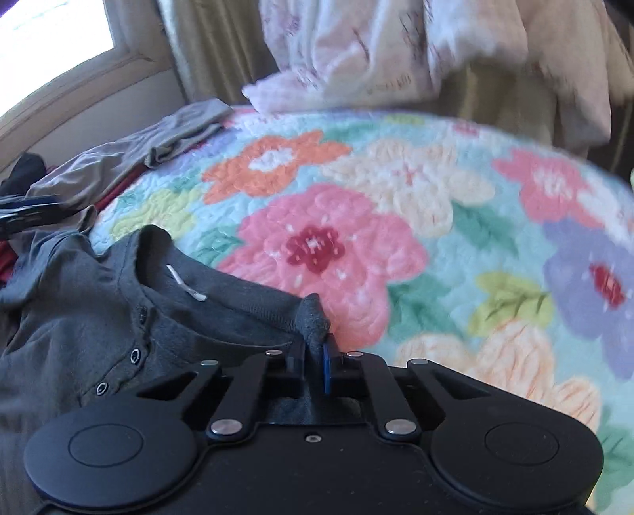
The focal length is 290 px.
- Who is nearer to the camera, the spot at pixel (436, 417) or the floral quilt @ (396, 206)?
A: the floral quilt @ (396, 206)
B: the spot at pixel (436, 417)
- B
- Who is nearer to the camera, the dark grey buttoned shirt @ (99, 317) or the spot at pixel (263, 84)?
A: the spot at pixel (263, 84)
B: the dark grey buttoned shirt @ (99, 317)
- B
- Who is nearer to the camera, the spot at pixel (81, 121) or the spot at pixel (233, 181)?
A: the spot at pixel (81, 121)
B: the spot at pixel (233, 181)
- B
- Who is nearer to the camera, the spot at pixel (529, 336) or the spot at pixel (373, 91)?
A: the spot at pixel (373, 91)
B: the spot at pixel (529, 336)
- B
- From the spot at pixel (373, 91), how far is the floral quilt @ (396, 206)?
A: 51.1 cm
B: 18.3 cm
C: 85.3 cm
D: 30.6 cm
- D
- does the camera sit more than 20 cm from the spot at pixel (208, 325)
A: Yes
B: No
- B
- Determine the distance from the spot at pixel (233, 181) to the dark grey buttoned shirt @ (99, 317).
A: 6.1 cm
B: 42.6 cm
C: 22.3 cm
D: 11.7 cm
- C
